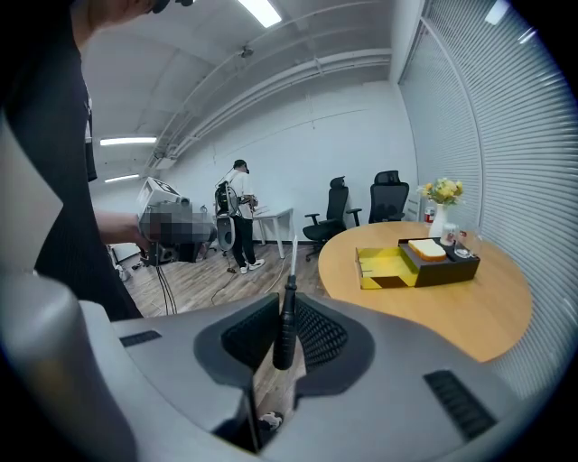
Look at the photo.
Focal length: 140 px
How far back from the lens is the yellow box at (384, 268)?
It's 0.440 metres away.

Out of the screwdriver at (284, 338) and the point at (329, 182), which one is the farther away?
The more distant is the point at (329, 182).

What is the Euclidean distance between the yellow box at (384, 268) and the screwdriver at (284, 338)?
Looks like 0.501 metres.

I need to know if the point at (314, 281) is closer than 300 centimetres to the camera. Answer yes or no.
Yes

